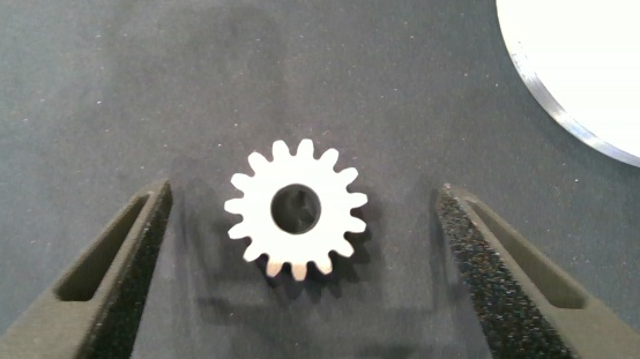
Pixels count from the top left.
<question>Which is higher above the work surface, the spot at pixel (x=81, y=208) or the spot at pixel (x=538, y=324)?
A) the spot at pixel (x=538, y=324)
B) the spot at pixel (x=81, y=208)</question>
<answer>A</answer>
